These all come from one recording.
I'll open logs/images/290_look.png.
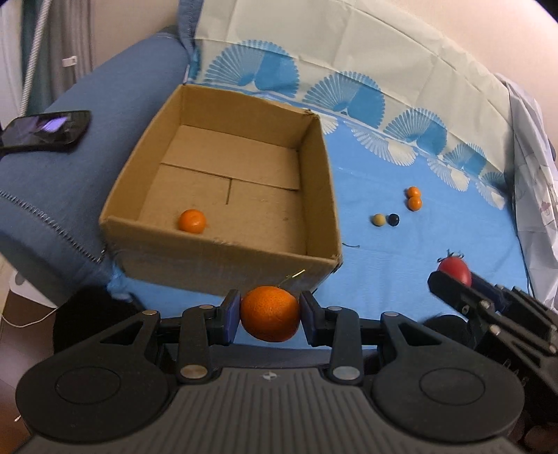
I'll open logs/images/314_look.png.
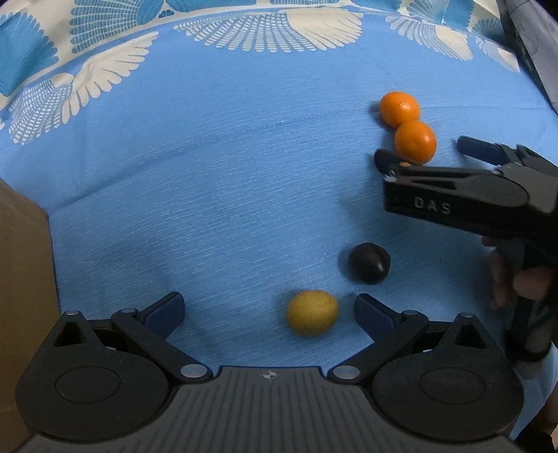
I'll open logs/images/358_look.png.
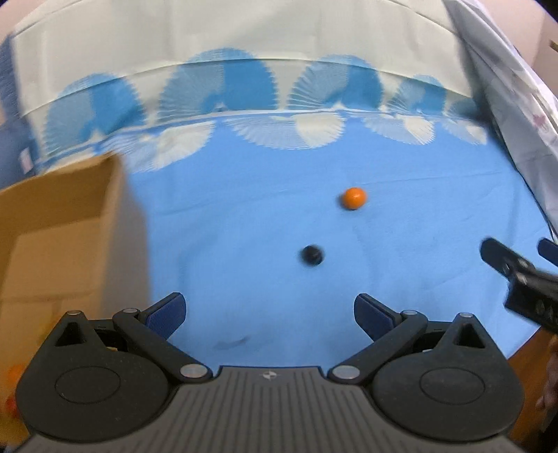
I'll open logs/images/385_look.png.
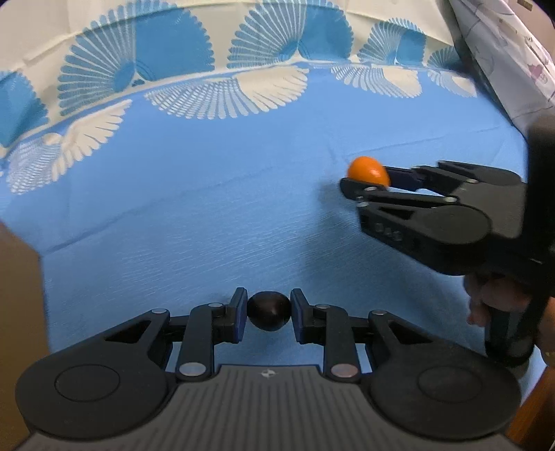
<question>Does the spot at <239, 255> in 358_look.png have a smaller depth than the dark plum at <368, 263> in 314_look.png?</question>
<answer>no</answer>
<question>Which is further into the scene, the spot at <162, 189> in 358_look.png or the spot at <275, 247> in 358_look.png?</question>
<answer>the spot at <162, 189> in 358_look.png</answer>
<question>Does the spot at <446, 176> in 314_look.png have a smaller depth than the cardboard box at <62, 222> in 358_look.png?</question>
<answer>yes</answer>
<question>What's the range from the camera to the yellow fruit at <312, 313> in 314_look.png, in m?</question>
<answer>approximately 0.128 m</answer>
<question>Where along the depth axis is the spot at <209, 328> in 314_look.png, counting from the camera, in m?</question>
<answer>approximately 0.139 m</answer>
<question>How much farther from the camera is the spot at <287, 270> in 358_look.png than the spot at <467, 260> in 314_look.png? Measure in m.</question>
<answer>0.168 m</answer>
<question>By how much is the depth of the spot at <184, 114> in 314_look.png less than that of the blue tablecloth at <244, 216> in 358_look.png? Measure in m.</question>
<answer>0.182 m</answer>
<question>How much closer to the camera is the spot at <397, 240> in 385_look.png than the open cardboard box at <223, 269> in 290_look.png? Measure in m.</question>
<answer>0.175 m</answer>
